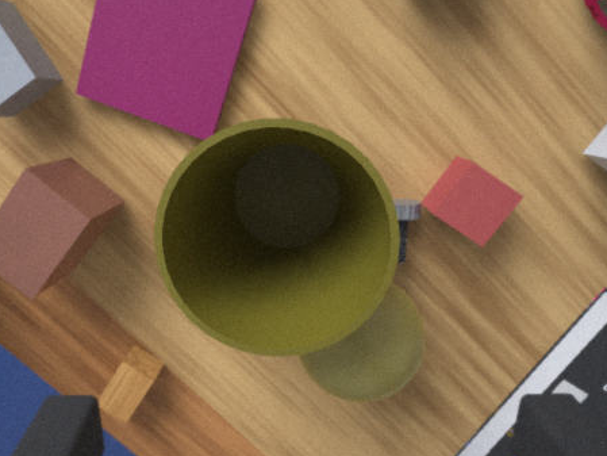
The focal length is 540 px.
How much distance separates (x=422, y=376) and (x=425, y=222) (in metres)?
0.09

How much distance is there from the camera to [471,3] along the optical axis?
0.27 metres

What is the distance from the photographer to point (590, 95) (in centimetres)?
28.2

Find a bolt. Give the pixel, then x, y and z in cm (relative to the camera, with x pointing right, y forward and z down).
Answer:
(406, 213), at (5.1, 27.7, -0.7)

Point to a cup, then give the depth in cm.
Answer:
(276, 237), 29.6 cm

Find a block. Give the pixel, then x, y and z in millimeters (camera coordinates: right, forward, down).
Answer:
[471,200], at (79, 264, -12)

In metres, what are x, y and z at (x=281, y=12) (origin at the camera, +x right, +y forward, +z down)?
(-0.011, 0.274, -0.106)

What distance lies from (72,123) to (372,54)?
16.3 cm

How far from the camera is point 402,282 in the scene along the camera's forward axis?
30.5cm

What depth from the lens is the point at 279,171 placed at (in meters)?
0.29

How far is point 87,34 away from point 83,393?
213mm

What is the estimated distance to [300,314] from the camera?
226 millimetres

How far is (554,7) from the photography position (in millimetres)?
273

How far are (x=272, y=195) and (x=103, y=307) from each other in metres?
0.12

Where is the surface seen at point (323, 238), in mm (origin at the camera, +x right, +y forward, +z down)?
(10, 288, 6)

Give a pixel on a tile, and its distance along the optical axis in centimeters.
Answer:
(164, 39), 26.9 centimeters

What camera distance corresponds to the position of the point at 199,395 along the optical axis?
1.060 ft

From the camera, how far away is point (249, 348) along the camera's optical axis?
20.3cm

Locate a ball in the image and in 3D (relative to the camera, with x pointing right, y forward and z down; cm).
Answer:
[372,353], at (3.1, 24.4, 5.8)
